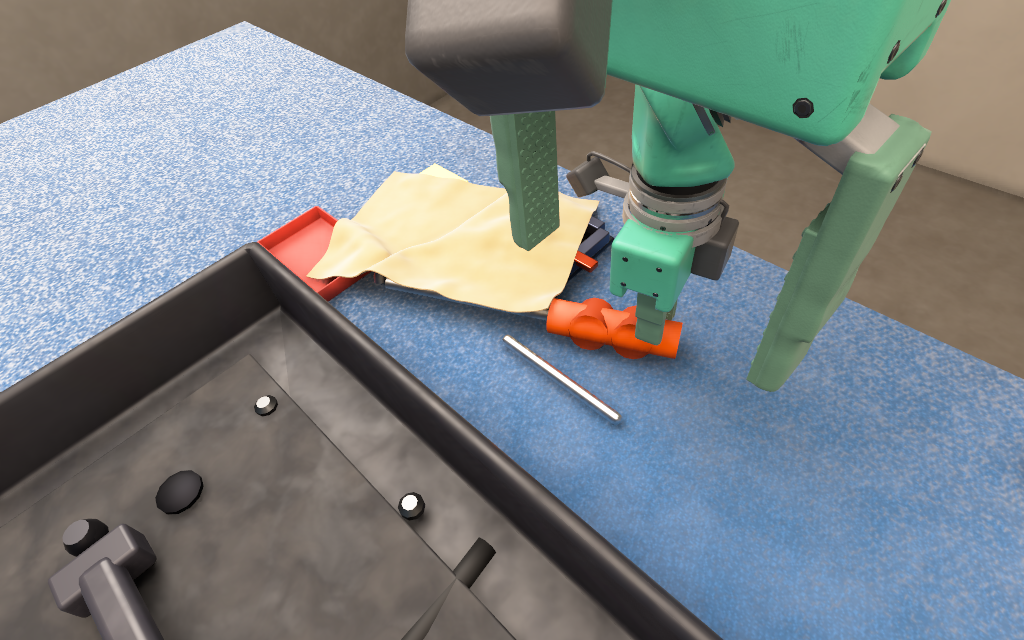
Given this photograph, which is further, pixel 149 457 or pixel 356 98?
pixel 356 98

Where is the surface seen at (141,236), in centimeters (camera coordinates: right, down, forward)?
(-47.2, -10.6, 71.4)

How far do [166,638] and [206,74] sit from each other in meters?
0.96

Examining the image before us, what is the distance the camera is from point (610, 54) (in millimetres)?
139

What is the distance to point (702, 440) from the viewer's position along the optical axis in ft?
1.51

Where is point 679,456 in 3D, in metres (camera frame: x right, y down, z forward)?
(0.136, 0.111, 0.454)

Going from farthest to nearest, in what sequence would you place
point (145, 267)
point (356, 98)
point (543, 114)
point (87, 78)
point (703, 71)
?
point (87, 78) → point (356, 98) → point (145, 267) → point (543, 114) → point (703, 71)

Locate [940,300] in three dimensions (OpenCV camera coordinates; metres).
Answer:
(1.081, -0.049, 1.413)

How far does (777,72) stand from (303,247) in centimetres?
63.0

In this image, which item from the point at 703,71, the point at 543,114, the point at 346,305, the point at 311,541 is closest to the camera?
the point at 703,71

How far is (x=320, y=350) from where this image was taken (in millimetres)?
550

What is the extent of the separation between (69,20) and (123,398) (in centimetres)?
138.0

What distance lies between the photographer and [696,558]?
40.3cm

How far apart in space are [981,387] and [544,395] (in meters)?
0.36

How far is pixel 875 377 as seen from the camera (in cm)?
48.2

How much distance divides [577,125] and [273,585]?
196.6cm

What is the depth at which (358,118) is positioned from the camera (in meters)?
0.85

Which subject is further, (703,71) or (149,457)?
(149,457)

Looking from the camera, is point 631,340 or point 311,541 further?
point 631,340

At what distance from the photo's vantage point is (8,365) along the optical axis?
591 mm

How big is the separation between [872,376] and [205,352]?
24.39 inches

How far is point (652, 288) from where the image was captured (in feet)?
1.27

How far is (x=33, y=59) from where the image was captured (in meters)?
1.36
